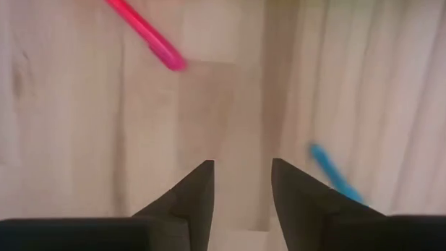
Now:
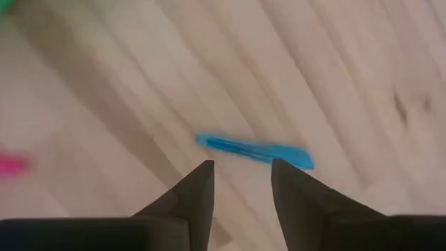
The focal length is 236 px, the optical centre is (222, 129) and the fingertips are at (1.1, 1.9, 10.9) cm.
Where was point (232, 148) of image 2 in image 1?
[326, 169]
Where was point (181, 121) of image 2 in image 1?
[311, 123]
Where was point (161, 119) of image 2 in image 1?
[301, 109]
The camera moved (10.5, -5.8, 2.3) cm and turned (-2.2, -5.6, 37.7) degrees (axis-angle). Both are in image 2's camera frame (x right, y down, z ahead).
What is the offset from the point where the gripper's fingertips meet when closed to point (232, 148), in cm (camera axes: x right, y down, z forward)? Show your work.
In image 1: (326, 169)
Lens distortion: small
Without the rotation = (326, 169) rotated by (2.2, 5.6, -37.7) degrees = (353, 79)
Shift in x = 353 − 232 = 121 px
Pixels from centre = 353 − 222 = 131 px
Depth = (focal length × move right − pixels from centre × move ahead) ÷ shift = (236 × 10.5 − 131 × 2.3) ÷ 121 = (2478 − 301.3) ÷ 121 = 2176.7 ÷ 121 = 18.0 cm
Right of the camera = (x − centre x) × depth ÷ focal length = (232 − 222) × 18.0 ÷ 236 = 0.8 cm
Down from the camera = (y − centre y) × depth ÷ focal length = (148 − 129) × 18.0 ÷ 236 = 1.4 cm
Offset = (right, down, depth) − fingertips = (0.8, 1.4, 18.0) − (1.1, 1.9, 10.9) = (-0.3, -0.5, 7.1) cm
Is that point where the fingertips would close? no
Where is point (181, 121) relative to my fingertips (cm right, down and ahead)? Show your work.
In image 1: (311, 123)
Lens distortion: small
Without the rotation = (311, 123) rotated by (2.2, 5.6, -37.7) degrees = (311, 51)
Shift in x = 311 − 181 = 130 px
Pixels from centre = 311 − 222 = 89 px
Depth = (focal length × move right − pixels from centre × move ahead) ÷ shift = (236 × 10.5 − 89 × 2.3) ÷ 130 = (2478 − 204.7) ÷ 130 = 2273.3 ÷ 130 = 17.5 cm
Right of the camera = (x − centre x) × depth ÷ focal length = (181 − 222) × 17.5 ÷ 236 = -3.0 cm
Down from the camera = (y − centre y) × depth ÷ focal length = (121 − 129) × 17.5 ÷ 236 = -0.6 cm
Offset = (right, down, depth) − fingertips = (-3.0, -0.6, 17.5) − (1.1, 1.9, 10.9) = (-4.1, -2.5, 6.6) cm
Is that point where the fingertips would close? no
